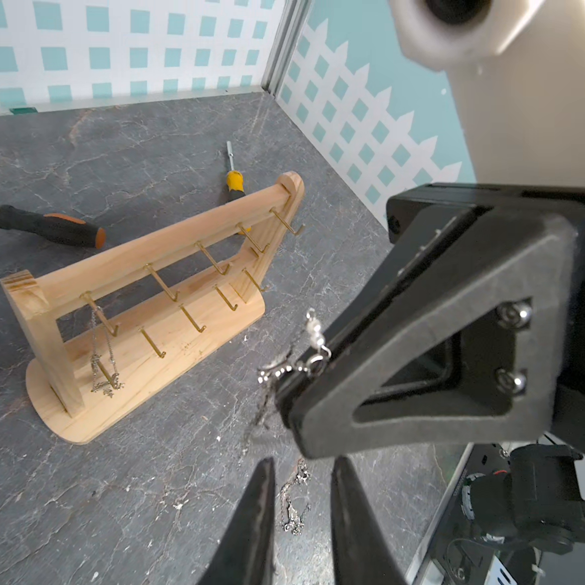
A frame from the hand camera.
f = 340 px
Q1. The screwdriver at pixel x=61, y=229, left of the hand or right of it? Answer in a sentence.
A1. Relative to my fingers, the screwdriver at pixel x=61, y=229 is on my left.

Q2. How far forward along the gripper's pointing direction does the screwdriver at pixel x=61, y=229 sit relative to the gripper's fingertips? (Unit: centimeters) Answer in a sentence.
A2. In the pointing direction, the distance still to close between the jaws and the screwdriver at pixel x=61, y=229 is 28.7 cm.

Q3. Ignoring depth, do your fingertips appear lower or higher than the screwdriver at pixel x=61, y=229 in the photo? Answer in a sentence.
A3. In the photo, the fingertips appear lower than the screwdriver at pixel x=61, y=229.

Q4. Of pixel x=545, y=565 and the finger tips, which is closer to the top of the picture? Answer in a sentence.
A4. The finger tips are nearer the top of the picture than pixel x=545, y=565.

